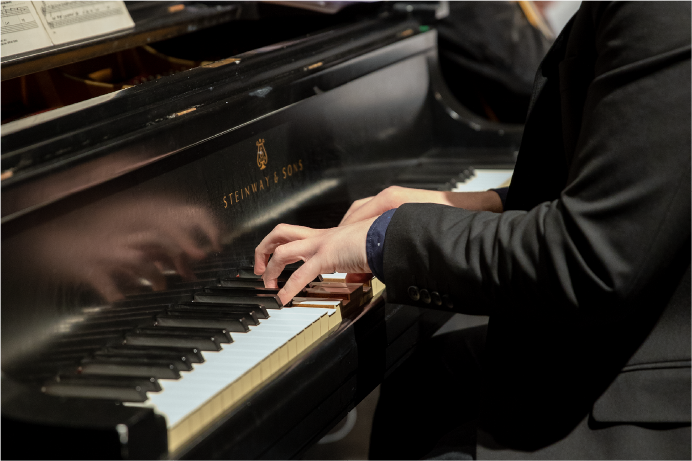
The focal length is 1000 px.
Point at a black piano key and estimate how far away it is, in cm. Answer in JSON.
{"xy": [109, 381], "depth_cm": 87.7}
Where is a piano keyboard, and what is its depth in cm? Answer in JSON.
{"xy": [211, 337], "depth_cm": 95.0}
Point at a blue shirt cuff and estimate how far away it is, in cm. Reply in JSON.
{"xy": [378, 244], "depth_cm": 95.9}
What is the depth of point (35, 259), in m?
0.91
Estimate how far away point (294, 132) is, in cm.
123.4
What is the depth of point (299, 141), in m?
1.24
